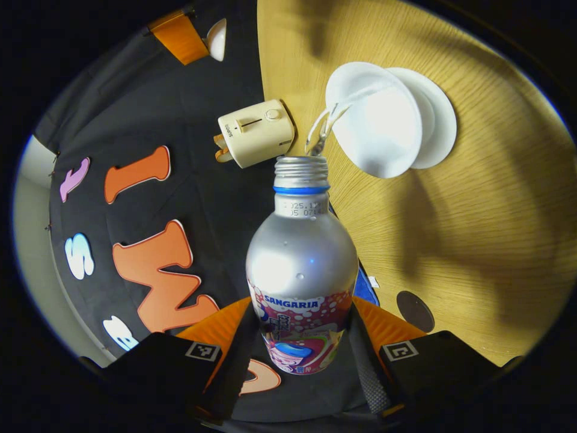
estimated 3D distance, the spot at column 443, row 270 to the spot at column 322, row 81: 29.7 cm
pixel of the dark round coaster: column 414, row 311
